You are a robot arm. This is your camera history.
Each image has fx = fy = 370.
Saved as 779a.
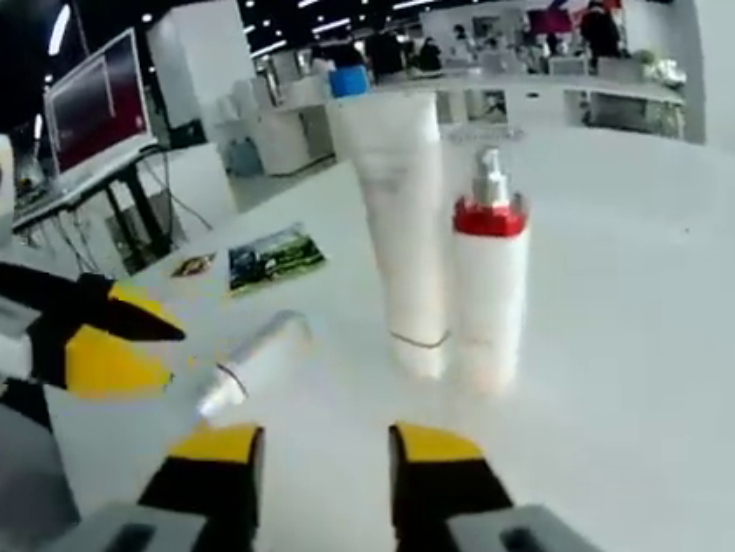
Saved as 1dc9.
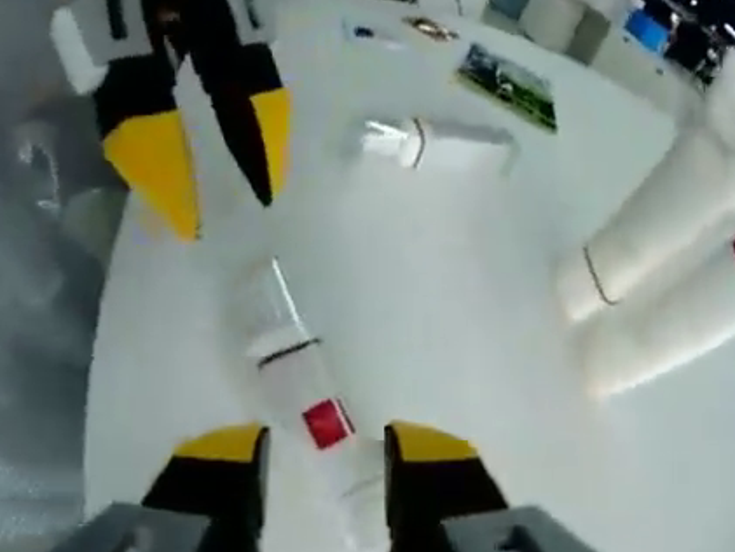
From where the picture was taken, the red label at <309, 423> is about 0.118 metres away.
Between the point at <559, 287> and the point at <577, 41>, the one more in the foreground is the point at <559, 287>.
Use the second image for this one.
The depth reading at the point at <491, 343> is 0.188 metres.
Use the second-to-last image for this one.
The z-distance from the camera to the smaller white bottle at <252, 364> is 0.266 metres.
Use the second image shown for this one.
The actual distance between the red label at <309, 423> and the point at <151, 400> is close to 0.073 metres.
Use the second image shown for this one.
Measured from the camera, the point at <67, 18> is 0.062 metres away.
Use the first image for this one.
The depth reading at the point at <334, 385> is 0.270 metres.
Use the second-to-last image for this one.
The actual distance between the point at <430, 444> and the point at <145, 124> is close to 0.699 metres.
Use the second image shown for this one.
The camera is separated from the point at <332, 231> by 0.196 metres.
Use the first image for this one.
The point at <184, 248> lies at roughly 0.566 metres from the camera.
